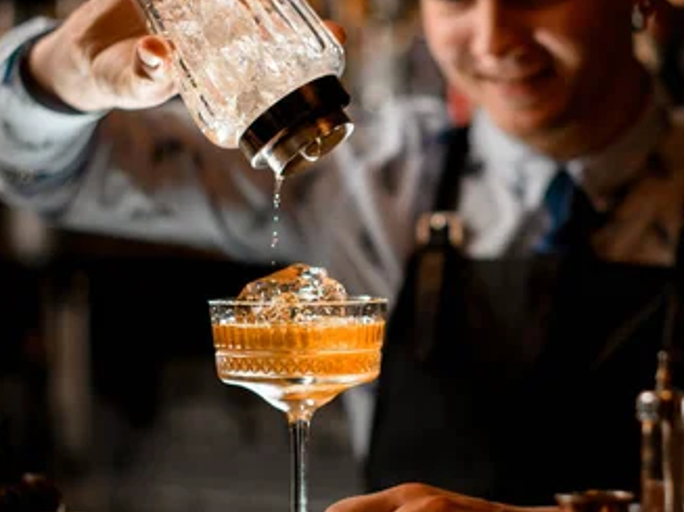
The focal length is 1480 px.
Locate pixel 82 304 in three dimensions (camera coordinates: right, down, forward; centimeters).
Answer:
(-62, 11, 357)

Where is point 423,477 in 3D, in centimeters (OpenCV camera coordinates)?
(11, 30, 202)

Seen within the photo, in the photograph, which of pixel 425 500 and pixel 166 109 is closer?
pixel 425 500

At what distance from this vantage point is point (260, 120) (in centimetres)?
116

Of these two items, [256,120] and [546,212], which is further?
[546,212]

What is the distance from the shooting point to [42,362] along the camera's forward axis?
3600mm

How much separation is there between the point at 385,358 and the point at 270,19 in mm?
936

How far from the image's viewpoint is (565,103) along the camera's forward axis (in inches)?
75.1

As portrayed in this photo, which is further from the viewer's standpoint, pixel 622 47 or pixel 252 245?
pixel 252 245

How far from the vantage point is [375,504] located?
47.4 inches

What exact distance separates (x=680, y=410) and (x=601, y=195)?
1.22 meters

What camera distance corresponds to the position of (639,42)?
2667 mm

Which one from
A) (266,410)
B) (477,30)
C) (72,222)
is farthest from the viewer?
(266,410)

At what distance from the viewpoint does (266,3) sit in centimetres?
123

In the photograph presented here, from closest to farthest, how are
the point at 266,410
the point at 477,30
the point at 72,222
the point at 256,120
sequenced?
the point at 256,120
the point at 477,30
the point at 72,222
the point at 266,410

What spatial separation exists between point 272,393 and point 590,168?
0.97 metres

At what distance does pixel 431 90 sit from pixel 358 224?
73 cm

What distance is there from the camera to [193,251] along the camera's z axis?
10.8 ft

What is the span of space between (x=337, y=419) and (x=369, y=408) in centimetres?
79

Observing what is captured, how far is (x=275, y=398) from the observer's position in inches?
49.3

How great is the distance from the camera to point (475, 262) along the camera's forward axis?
81.3 inches

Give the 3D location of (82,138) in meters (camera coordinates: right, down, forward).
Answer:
(-0.34, -0.16, 1.98)

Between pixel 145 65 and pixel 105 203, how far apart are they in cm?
84
